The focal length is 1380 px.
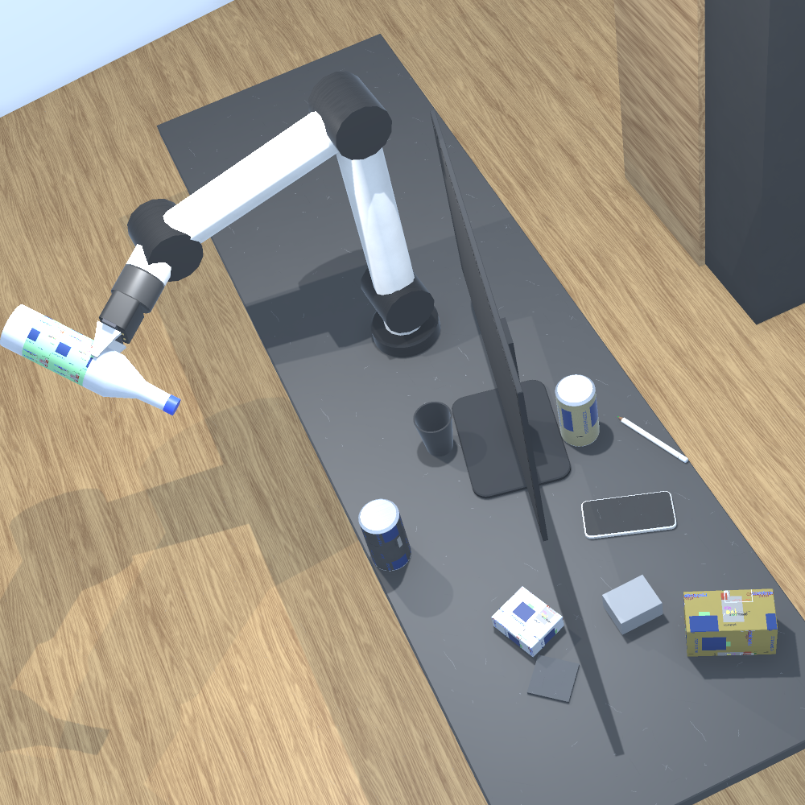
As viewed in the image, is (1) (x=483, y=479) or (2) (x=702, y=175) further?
(2) (x=702, y=175)

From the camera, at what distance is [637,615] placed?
2.094m

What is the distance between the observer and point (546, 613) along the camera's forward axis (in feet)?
6.988

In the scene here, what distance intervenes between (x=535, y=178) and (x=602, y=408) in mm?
1511

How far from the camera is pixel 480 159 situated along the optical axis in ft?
12.622

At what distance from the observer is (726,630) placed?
2008mm

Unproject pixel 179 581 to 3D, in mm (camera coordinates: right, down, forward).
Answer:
(-510, 410, 3159)

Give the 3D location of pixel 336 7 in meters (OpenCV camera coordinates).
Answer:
(-0.209, -1.258, 4.395)

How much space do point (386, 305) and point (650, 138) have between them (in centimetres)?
126.5

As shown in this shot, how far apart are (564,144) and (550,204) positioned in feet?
0.764

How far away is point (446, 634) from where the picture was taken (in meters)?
2.171

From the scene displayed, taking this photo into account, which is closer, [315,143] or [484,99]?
[315,143]

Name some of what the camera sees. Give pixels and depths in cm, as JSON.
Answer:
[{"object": "bottle", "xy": [79, 360], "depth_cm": 222.6}, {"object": "block", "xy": [632, 604], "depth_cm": 210.7}]

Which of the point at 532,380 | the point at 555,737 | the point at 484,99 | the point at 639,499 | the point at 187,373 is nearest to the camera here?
the point at 555,737

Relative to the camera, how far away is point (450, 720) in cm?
208.2

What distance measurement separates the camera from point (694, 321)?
3.364 meters

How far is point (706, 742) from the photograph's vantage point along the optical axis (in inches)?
78.40

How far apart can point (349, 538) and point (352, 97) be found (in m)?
1.298
